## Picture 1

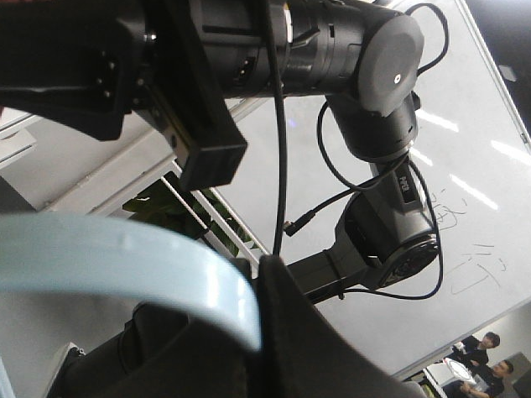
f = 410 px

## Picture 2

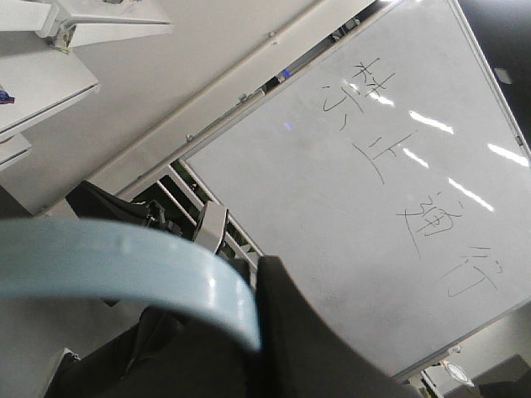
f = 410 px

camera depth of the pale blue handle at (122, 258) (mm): 67
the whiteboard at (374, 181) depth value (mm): 1282
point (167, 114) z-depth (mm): 1475
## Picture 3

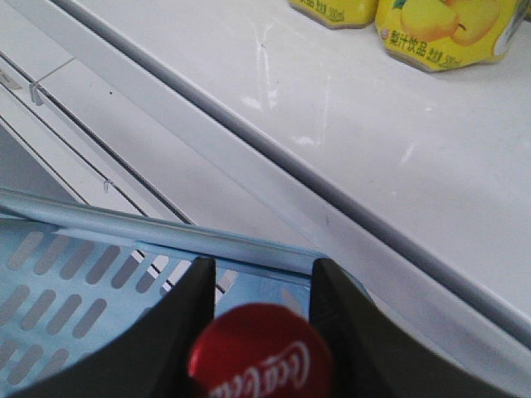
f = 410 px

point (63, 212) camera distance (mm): 177
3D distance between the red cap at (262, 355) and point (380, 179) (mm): 134
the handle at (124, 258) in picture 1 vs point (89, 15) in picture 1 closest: handle at (124, 258) in picture 1
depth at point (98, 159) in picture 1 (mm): 1522
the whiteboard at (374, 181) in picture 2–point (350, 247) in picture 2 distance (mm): 230
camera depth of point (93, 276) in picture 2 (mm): 64
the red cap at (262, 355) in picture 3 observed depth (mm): 76
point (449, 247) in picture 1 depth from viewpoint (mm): 1372
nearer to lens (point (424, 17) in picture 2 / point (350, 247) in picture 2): point (424, 17) in picture 2
